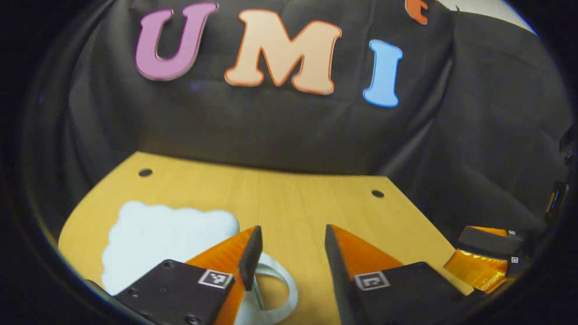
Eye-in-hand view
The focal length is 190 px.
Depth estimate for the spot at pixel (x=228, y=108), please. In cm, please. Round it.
The distance between the lens and the spot at pixel (x=228, y=108) is 54 centimeters.
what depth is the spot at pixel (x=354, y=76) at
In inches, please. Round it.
In camera coordinates, the spot at pixel (x=354, y=76) has a depth of 21 inches.
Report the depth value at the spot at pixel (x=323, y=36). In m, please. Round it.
The spot at pixel (x=323, y=36) sits 0.44 meters from the camera.
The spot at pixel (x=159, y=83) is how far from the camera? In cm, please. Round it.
The range from the camera to the spot at pixel (x=159, y=83) is 44 centimeters.
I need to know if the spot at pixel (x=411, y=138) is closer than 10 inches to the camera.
no
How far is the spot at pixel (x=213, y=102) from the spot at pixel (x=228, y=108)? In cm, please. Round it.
The distance of the spot at pixel (x=213, y=102) from the spot at pixel (x=228, y=108) is about 5 centimeters.
